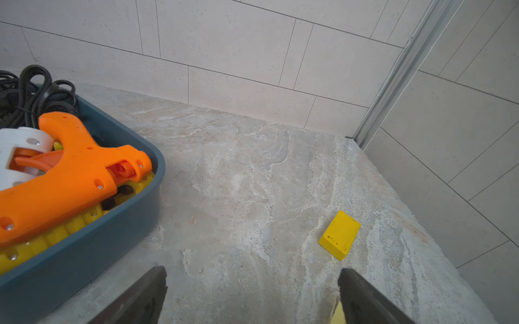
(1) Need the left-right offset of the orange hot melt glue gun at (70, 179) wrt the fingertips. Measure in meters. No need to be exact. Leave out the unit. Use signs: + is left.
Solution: 0.13
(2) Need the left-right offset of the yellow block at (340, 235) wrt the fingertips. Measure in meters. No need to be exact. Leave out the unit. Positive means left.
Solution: -0.11
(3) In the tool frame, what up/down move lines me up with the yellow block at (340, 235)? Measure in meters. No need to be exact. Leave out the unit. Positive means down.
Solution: 0.08
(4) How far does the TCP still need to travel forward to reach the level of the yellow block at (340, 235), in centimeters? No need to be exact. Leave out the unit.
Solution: 11
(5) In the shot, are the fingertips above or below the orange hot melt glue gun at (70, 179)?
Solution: below
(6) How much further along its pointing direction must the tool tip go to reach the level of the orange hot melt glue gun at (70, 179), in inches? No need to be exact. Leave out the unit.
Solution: 2
